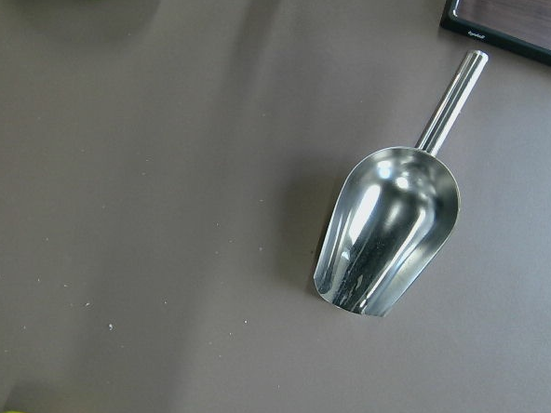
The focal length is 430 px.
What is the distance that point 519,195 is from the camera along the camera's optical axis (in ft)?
1.301

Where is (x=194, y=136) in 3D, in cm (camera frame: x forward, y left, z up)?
(38.0, 7.1, 6.2)

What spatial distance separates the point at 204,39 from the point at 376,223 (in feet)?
0.736

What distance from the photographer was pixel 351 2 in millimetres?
401

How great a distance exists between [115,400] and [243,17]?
352 mm

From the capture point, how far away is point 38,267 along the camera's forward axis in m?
0.361

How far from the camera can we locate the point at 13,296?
358 millimetres

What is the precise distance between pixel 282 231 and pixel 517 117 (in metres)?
0.245

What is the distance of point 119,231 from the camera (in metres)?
0.368

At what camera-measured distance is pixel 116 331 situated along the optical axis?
362mm

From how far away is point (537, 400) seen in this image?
382 millimetres

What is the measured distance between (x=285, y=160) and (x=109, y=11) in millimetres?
206

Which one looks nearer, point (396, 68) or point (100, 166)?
point (100, 166)

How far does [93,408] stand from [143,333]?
72mm

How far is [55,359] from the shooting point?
356 mm

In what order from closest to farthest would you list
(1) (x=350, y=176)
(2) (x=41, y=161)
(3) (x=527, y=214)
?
(1) (x=350, y=176)
(2) (x=41, y=161)
(3) (x=527, y=214)

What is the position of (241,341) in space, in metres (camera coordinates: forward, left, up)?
(0.369, 0.029, -0.116)

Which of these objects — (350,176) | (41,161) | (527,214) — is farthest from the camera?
(527,214)

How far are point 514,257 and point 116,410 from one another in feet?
1.219

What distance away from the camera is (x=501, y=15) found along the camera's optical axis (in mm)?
402

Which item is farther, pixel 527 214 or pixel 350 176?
pixel 527 214

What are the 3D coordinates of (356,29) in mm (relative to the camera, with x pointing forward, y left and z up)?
(399, -76, 165)

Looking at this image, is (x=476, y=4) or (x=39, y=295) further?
(x=476, y=4)
